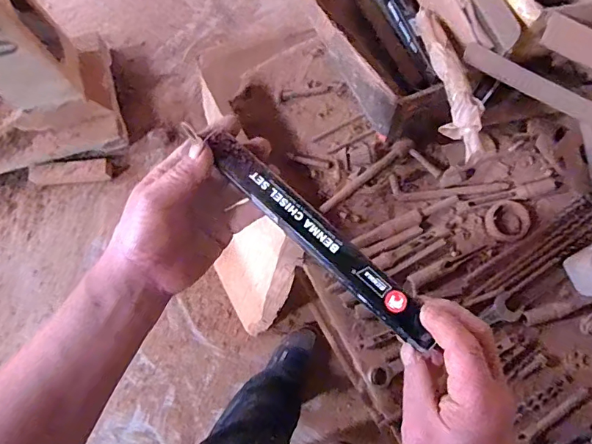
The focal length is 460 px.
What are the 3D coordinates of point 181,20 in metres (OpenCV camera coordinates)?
(-0.379, -0.671, 1.572)

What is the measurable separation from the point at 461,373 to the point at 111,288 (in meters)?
0.252

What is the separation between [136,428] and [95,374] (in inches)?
41.67

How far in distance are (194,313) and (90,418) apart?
3.201 feet

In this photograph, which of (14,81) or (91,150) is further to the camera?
(91,150)

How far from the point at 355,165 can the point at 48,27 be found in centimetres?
94.6

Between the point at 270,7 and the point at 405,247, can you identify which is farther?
the point at 270,7

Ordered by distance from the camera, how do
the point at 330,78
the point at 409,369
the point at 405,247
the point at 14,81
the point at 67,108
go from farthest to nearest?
1. the point at 67,108
2. the point at 14,81
3. the point at 330,78
4. the point at 405,247
5. the point at 409,369

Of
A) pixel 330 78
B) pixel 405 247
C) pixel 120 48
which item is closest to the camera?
pixel 405 247

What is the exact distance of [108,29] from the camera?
1547 millimetres

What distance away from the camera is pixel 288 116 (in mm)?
664

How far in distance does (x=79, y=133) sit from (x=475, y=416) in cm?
139.6

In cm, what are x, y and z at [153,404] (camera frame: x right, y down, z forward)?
(-38.5, 49.8, 128.5)

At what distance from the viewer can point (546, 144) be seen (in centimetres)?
61.0

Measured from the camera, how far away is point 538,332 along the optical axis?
0.569 m

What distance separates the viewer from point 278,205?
1.139 feet

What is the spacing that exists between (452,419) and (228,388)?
109.1 centimetres

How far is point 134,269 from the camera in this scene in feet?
1.152

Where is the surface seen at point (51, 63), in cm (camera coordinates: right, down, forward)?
(-62.0, -40.5, 122.5)

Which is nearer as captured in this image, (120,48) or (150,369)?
(150,369)

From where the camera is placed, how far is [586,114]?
683 millimetres

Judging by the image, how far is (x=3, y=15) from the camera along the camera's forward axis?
3.444 ft

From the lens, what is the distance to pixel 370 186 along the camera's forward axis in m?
0.621
